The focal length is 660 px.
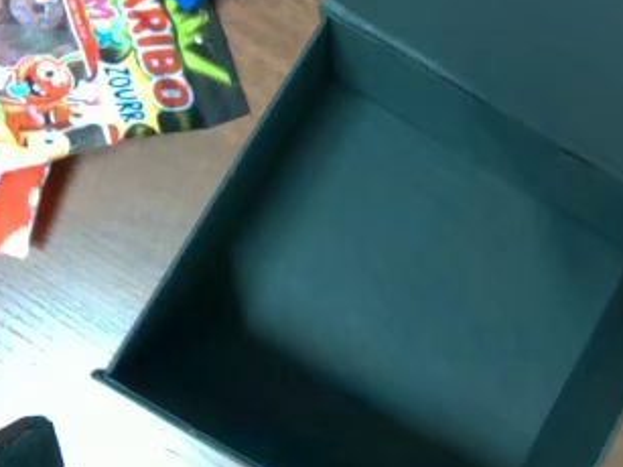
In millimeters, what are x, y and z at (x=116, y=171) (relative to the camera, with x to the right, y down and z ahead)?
(-103, -33, 362)

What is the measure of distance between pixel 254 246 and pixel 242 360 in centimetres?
5.9

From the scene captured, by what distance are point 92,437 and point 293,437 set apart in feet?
0.340

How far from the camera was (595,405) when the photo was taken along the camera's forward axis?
0.946ft

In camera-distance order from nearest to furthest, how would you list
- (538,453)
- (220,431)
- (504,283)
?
1. (220,431)
2. (538,453)
3. (504,283)

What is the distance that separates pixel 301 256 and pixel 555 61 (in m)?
0.159

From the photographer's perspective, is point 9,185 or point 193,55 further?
point 193,55

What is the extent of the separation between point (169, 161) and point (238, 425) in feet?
0.468

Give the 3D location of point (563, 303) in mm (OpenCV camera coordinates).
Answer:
(135, 37, 341)

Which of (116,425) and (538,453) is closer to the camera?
(538,453)

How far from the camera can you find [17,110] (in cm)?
33.0

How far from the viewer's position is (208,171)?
360 mm

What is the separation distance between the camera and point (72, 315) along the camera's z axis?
357 millimetres

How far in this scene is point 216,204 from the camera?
28.1cm

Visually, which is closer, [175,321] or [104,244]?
[175,321]

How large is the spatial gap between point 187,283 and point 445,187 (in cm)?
14.3

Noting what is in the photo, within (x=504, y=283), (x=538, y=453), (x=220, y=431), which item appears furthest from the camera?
(x=504, y=283)

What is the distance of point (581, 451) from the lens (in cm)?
27.6

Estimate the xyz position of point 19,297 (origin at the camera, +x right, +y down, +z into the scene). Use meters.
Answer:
(-0.152, 0.033, 0.359)

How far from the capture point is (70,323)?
1.169ft

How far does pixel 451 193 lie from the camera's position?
0.350m

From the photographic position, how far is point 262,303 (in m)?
0.350

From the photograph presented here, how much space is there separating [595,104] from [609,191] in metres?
0.040
